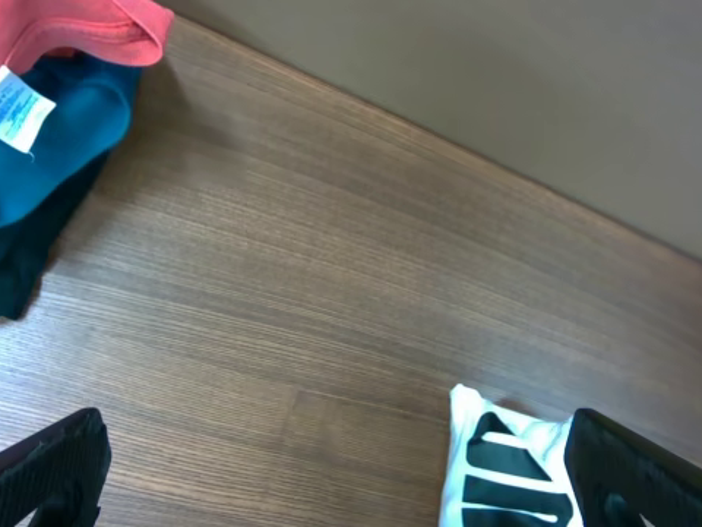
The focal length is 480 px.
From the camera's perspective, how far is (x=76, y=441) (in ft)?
0.272

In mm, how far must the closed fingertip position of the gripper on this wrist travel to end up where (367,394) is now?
325

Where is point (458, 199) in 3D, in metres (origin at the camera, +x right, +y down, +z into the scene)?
(0.110, -0.065, 0.487)

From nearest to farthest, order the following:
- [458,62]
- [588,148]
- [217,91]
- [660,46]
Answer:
[660,46] < [458,62] < [217,91] < [588,148]

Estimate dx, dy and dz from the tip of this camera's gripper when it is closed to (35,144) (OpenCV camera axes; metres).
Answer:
(-0.182, -0.104, 0.177)

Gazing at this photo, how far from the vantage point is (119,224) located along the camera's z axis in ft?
1.208

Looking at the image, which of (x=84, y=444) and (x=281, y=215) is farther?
(x=281, y=215)

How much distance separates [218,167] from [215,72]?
0.092 m

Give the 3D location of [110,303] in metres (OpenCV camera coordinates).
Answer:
(-0.182, 0.030, 0.354)

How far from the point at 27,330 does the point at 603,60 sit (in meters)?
0.465

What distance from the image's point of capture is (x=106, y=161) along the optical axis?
0.375 m

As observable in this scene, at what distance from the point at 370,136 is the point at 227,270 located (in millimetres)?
193

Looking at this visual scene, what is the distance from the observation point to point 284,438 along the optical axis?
377 mm

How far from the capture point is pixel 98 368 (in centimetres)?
34.2

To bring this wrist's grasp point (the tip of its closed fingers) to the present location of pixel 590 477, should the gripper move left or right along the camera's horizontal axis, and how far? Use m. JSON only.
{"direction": "right", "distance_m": 0.047}

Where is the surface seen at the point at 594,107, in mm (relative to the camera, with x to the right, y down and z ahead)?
(206, -132, 402)

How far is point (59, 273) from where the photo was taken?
1.136 ft

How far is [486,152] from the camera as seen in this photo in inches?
19.82

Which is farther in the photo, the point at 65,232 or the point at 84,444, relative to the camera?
the point at 65,232

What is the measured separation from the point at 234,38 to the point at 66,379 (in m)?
0.323

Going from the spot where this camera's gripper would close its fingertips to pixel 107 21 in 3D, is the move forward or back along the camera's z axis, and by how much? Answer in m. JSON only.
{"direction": "forward", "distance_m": 0.160}

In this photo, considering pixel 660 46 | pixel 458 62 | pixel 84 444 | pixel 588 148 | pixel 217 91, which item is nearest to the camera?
pixel 84 444

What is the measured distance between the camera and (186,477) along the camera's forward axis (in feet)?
1.138

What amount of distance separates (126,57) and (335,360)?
27.0cm

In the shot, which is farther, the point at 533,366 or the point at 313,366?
the point at 533,366

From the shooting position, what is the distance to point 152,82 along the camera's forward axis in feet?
1.319

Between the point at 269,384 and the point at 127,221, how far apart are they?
0.172 m
